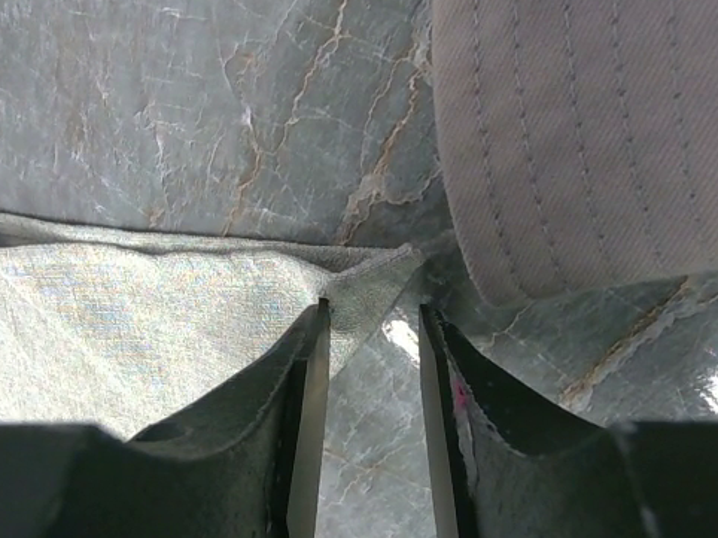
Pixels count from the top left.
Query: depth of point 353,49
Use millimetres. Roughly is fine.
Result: 135
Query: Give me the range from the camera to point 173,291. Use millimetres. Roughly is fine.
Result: 204
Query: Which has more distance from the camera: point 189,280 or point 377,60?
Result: point 189,280
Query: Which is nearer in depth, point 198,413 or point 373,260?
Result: point 198,413
